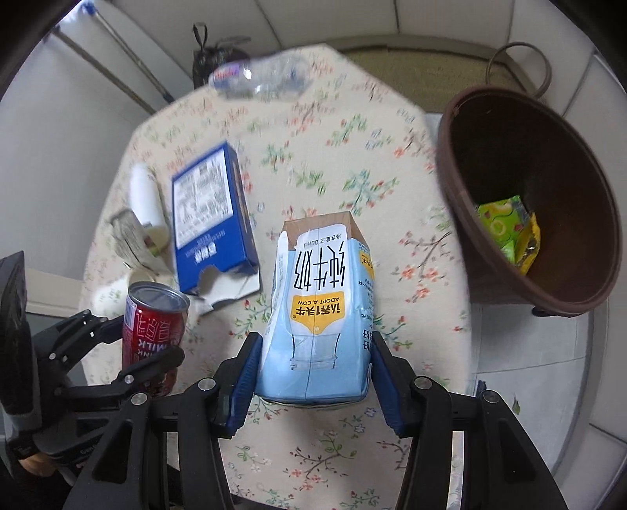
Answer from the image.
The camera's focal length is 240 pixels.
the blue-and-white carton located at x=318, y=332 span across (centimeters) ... 5
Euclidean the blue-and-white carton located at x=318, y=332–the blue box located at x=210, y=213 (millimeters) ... 176
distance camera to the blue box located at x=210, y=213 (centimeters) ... 22
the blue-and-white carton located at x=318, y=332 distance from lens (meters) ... 0.11
